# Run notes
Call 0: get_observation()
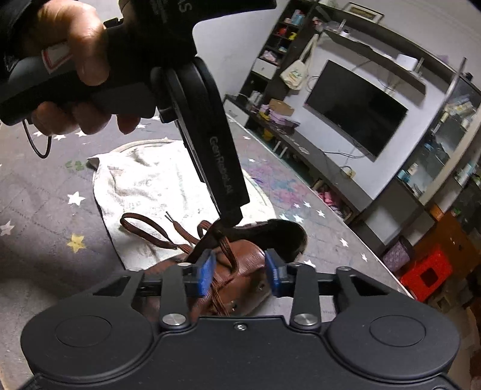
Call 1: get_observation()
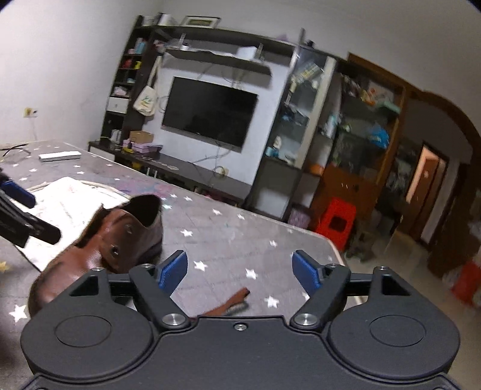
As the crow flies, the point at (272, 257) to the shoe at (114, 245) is 30.7 cm.
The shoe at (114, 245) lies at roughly 20.0 cm from the camera.
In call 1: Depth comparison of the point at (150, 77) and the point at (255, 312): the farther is the point at (150, 77).
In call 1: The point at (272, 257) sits 42.9 cm from the camera.
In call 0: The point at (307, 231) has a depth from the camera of 42.0 cm.
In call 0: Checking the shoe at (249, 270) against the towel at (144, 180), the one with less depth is the shoe.
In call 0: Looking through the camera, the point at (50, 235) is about 18.8 cm away.
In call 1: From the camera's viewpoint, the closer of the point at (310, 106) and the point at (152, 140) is the point at (310, 106).
